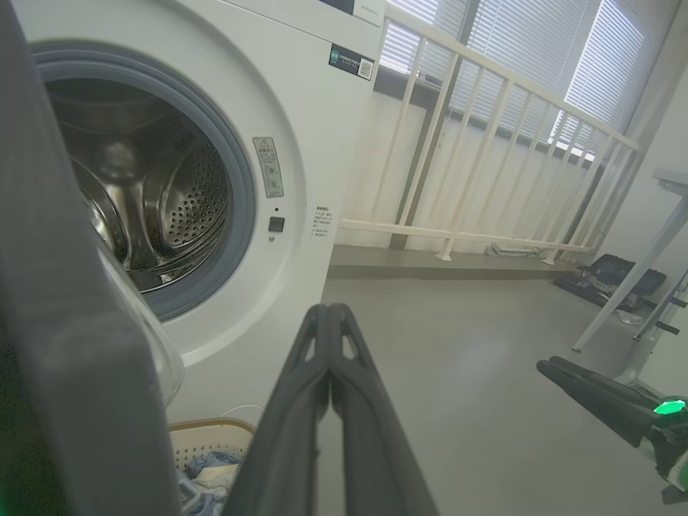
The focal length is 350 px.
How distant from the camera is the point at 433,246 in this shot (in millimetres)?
1760

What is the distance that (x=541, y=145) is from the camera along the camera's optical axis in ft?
5.607

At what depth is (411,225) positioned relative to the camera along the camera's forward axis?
1654 mm

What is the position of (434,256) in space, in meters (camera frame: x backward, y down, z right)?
(-1.742, -0.008, 0.442)

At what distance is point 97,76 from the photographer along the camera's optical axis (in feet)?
1.087

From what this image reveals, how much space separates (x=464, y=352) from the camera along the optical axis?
1.175m

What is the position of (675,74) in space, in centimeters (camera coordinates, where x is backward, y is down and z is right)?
(-193.3, -105.3, 190.1)

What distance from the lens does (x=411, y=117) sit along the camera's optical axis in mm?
1489

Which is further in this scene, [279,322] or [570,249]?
[570,249]

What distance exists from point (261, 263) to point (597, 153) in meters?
2.145

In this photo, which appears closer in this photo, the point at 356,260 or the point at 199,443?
the point at 199,443

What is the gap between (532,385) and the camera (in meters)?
1.084

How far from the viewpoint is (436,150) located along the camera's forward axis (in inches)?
58.22

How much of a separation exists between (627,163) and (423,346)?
1.906m

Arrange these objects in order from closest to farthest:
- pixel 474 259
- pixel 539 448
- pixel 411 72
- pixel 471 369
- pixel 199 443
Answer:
1. pixel 199 443
2. pixel 539 448
3. pixel 471 369
4. pixel 411 72
5. pixel 474 259

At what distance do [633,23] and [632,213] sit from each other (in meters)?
1.042

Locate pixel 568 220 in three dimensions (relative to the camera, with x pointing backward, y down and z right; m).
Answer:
(-2.036, -0.216, 1.292)

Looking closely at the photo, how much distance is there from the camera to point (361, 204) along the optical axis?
5.224ft

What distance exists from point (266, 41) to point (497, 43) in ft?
4.983

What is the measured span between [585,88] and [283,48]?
2.068 meters

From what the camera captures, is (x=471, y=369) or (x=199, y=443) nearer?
(x=199, y=443)

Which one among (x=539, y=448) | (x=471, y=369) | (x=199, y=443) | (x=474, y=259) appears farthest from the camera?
(x=474, y=259)

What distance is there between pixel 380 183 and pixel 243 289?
1174 mm
